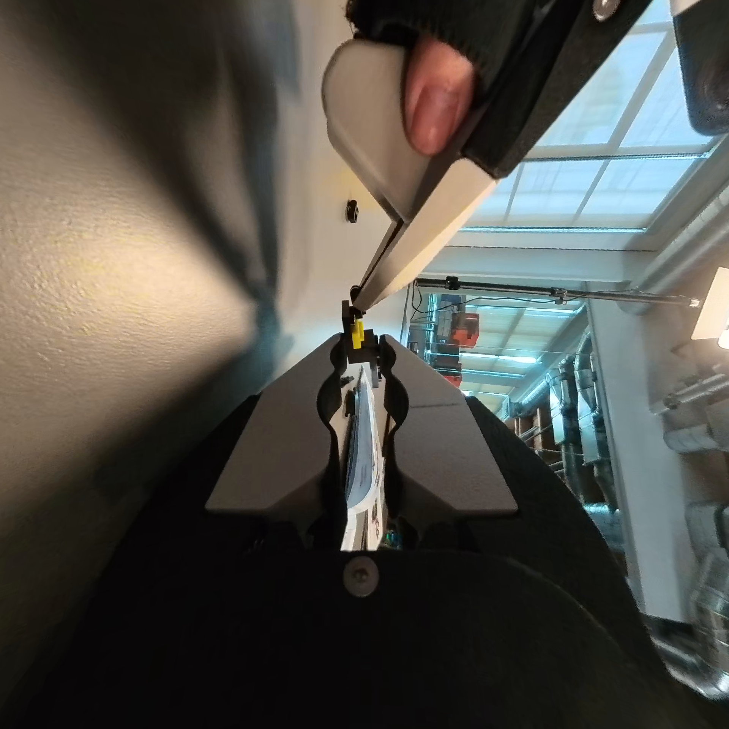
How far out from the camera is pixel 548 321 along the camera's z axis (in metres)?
4.611

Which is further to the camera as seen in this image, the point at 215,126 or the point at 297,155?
the point at 297,155

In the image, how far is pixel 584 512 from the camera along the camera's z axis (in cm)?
6.4

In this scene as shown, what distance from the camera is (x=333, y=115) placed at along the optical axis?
0.303ft

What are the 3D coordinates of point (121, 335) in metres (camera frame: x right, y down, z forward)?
(-0.050, -0.006, 0.063)

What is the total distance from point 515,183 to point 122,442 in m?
3.656

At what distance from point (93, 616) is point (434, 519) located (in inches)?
2.44

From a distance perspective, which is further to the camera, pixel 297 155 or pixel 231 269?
pixel 297 155

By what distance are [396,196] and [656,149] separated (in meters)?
3.740

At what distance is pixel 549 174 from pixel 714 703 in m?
4.250

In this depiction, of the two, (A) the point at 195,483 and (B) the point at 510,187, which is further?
(B) the point at 510,187

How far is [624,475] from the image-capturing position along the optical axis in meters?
2.501

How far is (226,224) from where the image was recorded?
0.090 meters

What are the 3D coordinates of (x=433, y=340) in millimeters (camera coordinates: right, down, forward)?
(1087, -380, 4823)

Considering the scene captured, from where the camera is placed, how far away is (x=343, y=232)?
0.198 meters

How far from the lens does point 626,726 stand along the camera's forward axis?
0.036 metres

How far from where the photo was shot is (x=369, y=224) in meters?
0.264
